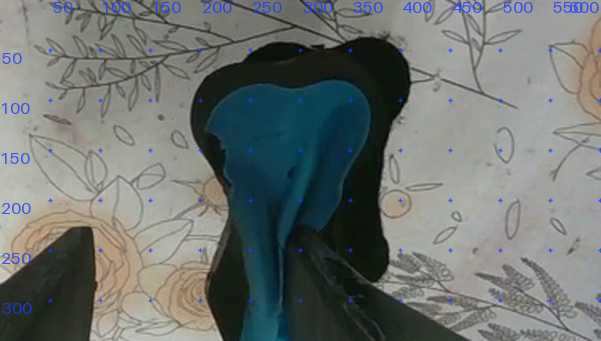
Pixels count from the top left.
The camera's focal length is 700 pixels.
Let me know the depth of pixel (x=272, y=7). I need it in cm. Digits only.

17.8

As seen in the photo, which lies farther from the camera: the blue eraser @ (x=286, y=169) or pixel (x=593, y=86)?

pixel (x=593, y=86)

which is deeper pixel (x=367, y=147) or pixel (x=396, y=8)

pixel (x=396, y=8)

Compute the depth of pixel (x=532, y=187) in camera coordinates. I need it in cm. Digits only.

20.9

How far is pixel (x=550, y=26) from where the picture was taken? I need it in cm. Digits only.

18.8

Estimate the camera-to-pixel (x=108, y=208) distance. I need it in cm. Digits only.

19.9

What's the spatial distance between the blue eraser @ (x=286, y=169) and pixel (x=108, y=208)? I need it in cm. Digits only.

8.6

